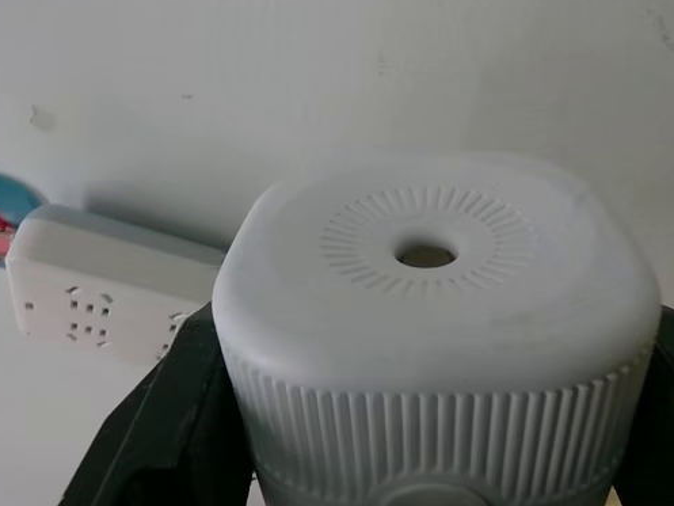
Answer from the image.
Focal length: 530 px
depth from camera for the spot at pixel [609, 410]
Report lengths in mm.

About 61 millimetres

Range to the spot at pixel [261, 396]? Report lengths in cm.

About 6.5 centimetres

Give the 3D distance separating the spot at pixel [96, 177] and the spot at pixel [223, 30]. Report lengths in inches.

About 3.7 inches

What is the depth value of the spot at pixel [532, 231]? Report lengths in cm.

About 7.3 centimetres

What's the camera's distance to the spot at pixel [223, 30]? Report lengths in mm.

About 175 millimetres

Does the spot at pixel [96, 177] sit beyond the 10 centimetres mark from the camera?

Yes

